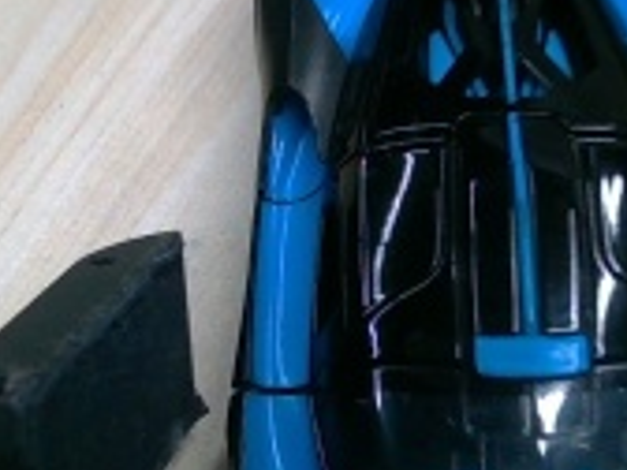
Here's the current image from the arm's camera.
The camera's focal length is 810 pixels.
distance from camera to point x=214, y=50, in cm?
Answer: About 14.3 cm.
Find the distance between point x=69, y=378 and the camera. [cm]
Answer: About 7.0 cm.
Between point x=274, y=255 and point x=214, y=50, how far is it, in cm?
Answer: About 6.7 cm.
